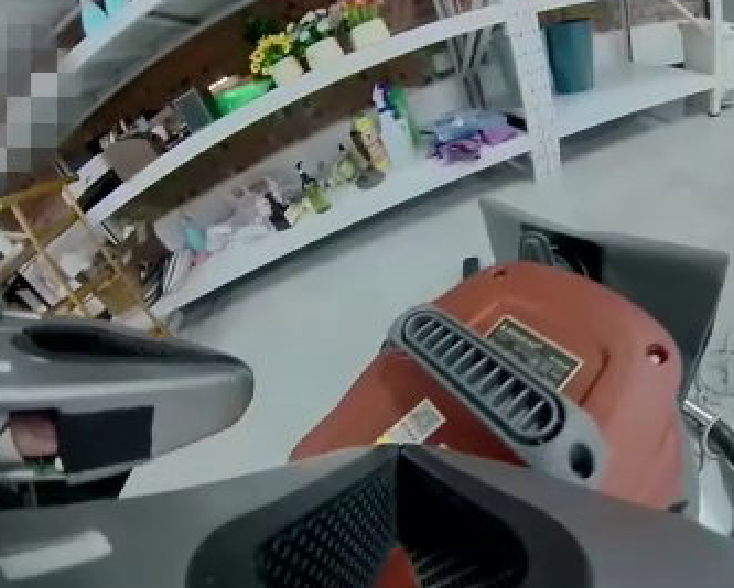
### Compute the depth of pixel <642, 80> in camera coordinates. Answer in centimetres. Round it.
Somewhere near 97 centimetres.

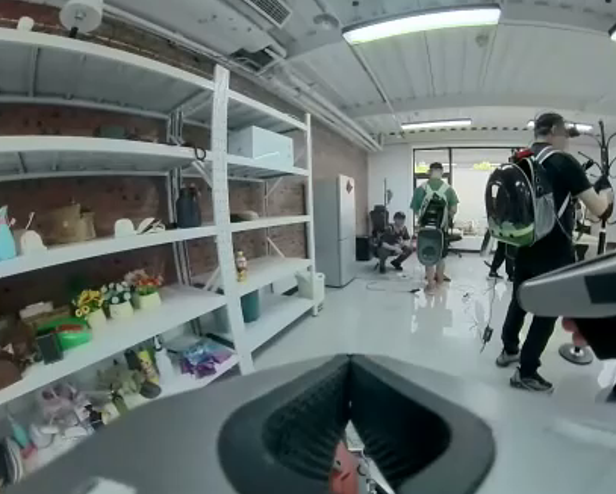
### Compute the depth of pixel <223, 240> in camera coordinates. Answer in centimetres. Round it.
Somewhere near 128 centimetres.

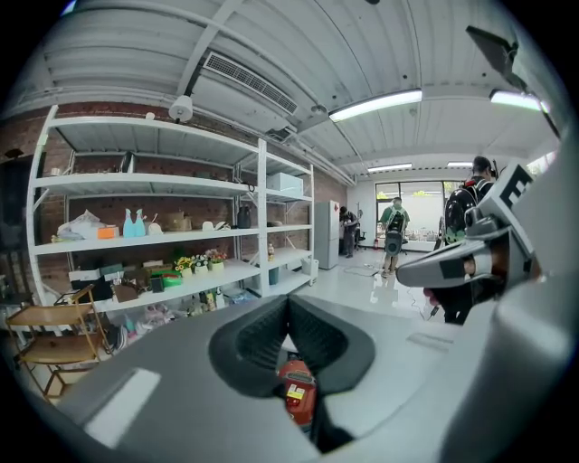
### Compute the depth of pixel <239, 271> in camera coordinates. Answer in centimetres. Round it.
Somewhere near 123 centimetres.

